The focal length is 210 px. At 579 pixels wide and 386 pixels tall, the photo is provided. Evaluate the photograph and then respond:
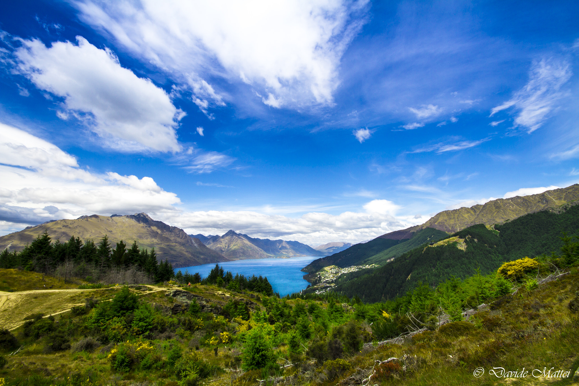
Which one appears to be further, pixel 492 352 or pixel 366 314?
pixel 366 314

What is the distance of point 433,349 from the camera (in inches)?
386

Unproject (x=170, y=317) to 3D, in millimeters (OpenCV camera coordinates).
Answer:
(-18210, 19051, 32062)

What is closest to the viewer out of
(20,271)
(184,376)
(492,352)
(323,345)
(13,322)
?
(492,352)

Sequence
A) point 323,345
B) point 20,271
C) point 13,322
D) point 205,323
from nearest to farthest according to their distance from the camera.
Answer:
point 323,345 < point 13,322 < point 205,323 < point 20,271

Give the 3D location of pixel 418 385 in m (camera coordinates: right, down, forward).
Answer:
(4.44, 6.64, 7.25)

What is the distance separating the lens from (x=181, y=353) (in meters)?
19.4

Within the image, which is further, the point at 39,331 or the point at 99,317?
the point at 99,317

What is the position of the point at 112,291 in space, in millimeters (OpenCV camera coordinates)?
(-30608, 16953, 36344)

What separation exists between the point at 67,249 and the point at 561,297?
9582 cm

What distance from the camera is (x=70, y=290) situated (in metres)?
33.8

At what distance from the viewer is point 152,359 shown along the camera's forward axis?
703 inches

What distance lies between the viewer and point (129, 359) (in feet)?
56.7

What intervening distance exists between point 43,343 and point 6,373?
9463mm

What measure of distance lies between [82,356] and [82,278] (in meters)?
60.2

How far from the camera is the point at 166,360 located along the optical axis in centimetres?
1819

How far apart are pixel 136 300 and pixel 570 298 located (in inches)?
1661

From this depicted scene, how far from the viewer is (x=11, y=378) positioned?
39.9 feet

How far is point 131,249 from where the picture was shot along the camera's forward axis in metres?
75.9

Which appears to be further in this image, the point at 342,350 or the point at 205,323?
the point at 205,323

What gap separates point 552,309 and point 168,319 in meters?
39.2

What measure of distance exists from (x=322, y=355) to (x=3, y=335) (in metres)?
27.6

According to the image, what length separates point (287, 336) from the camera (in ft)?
84.8
